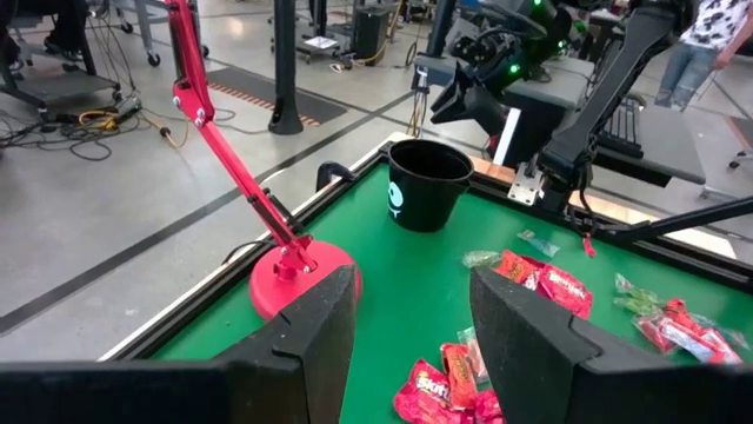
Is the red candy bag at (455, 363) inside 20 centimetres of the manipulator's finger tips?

No.

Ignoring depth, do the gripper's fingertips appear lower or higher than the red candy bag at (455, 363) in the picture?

Higher.

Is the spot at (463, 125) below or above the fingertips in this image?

Above.

